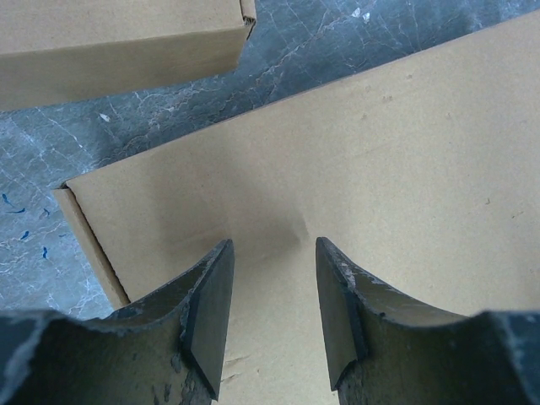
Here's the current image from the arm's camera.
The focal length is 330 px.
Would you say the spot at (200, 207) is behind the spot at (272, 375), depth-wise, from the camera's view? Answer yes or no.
No.
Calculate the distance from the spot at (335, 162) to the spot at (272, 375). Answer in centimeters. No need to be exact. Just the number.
11
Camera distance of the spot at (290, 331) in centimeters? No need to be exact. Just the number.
16
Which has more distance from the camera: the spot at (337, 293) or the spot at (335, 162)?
spot at (335, 162)
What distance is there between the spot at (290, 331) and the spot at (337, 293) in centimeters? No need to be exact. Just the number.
8
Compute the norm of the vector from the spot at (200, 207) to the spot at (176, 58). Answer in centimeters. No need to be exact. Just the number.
7
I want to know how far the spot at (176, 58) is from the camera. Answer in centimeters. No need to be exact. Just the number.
15
